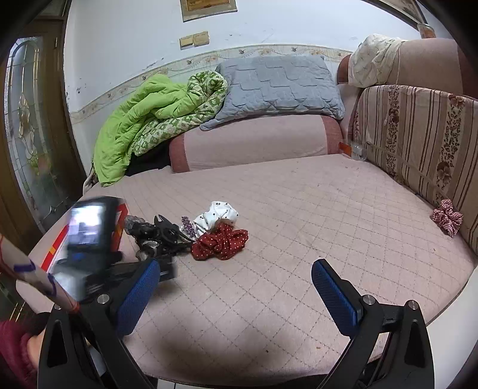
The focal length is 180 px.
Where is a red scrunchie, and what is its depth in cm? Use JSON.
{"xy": [223, 243], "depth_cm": 29.6}
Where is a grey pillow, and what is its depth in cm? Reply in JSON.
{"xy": [287, 84], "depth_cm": 67.5}
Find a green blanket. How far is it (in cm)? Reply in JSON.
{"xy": [163, 108], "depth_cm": 74.2}
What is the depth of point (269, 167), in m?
0.659
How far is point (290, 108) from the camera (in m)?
0.692
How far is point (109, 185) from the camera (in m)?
0.755
